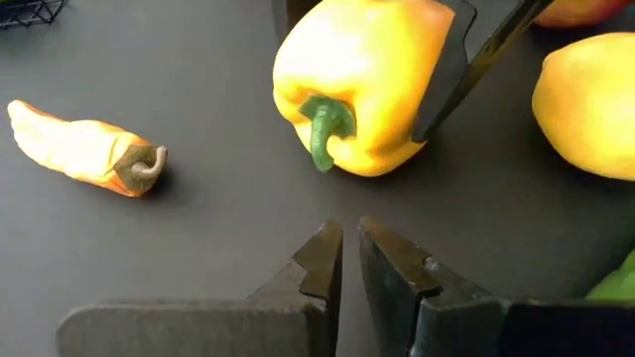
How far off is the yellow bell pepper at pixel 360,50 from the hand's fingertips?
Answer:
about 2.7 inches
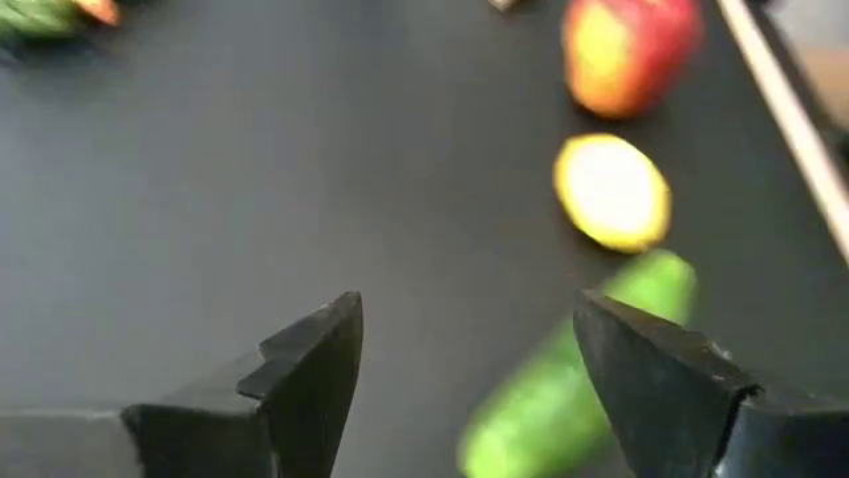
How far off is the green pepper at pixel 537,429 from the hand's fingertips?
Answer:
about 4.6 inches
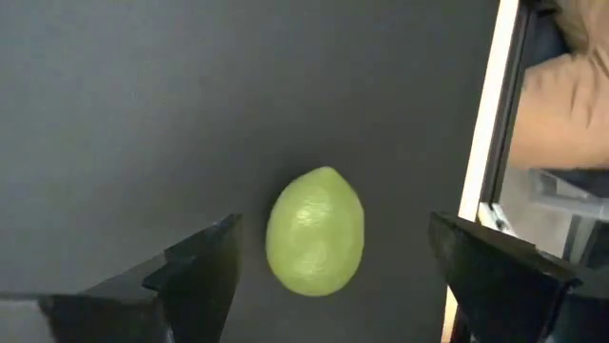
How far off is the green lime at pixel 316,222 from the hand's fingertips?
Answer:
about 1.2 inches
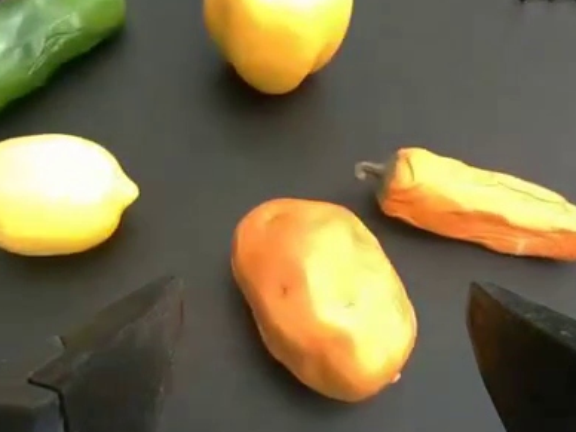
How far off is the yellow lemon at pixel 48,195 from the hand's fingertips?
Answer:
about 5.6 inches
